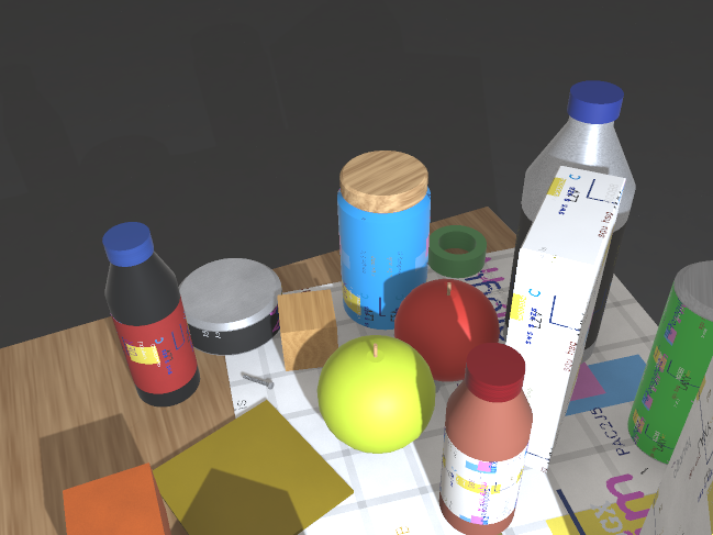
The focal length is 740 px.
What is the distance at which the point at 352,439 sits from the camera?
18.31 inches

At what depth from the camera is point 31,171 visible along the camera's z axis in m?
2.03

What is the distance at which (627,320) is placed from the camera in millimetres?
587

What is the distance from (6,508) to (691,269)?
0.45 metres

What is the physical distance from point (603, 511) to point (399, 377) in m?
0.15

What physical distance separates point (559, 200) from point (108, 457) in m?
0.34

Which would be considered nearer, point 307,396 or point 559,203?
point 559,203

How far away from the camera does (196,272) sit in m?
0.59

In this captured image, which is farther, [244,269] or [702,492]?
[244,269]

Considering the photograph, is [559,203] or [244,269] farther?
[244,269]

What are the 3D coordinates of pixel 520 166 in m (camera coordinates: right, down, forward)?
(0.430, -0.267, 1.967)

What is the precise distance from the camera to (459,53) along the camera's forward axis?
2.51 m

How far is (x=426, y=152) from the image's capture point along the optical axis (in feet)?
6.68

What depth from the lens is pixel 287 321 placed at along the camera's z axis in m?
0.54

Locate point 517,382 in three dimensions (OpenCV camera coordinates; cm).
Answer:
(8.1, 5.8, 37.5)

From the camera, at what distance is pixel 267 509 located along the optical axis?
1.516 ft

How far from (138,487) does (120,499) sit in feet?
0.04
